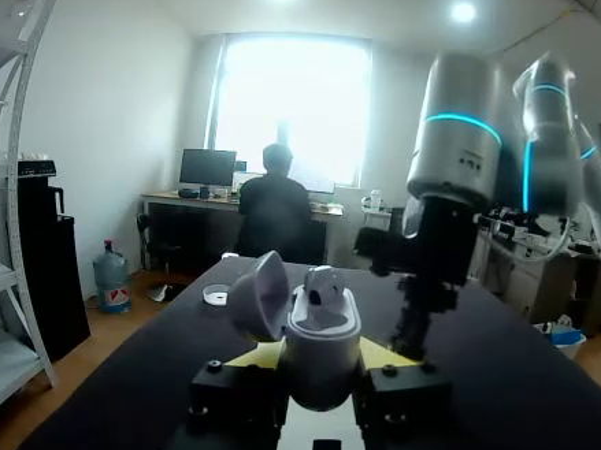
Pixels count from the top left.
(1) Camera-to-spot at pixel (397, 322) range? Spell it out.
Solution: Forty-four centimetres.
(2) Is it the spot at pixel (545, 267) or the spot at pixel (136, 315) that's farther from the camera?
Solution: The spot at pixel (136, 315).
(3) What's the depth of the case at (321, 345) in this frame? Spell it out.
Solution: Eight centimetres.
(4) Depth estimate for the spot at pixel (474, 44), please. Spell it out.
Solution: Two hundred seven centimetres.
